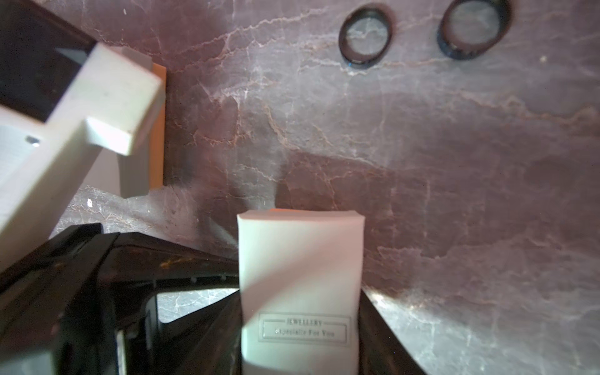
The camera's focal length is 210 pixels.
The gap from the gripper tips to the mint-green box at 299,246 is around 3 centimeters.
